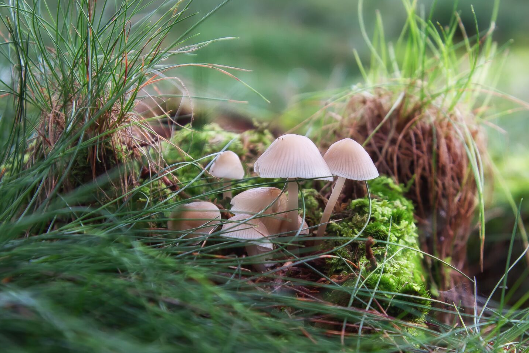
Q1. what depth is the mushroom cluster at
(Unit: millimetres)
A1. 197 mm.

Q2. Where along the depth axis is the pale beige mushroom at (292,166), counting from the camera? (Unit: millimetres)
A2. 188 mm.

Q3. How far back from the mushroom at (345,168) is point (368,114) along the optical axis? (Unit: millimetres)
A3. 81 mm.

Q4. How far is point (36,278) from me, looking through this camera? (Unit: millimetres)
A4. 155 mm.

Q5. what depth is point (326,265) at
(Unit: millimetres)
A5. 208 mm.

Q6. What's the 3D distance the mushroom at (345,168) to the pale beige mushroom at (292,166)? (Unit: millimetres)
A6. 24 mm.

